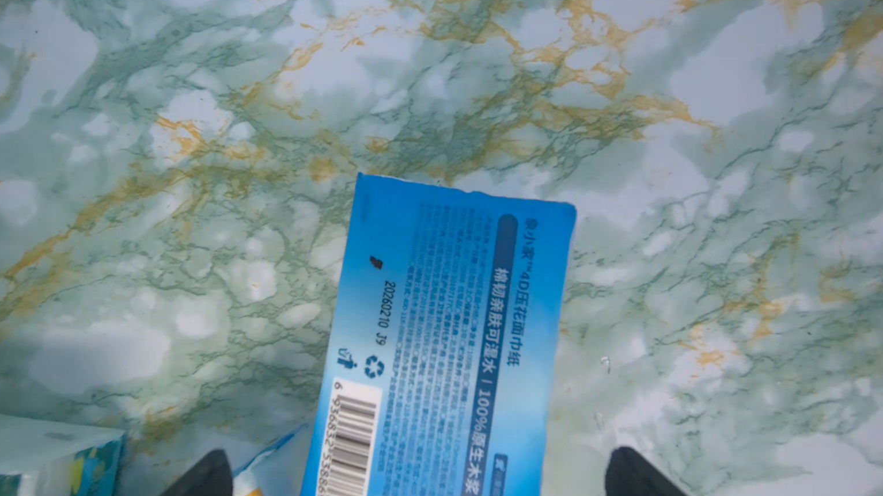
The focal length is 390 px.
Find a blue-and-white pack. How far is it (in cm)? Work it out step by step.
Position in the image: (428, 444)
Opposite edges: (326, 362), (549, 395)
Size in the image = sqrt((549 - 326)**2 + (395 - 362)**2) = 225 px
Physical size ~ 8.3 cm
Distance = focal length * physical size / size in the image = 390 * 8.3 / 225 = 14.4 cm
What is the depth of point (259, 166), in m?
0.231
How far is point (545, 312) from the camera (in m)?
0.144
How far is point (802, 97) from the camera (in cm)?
21.6
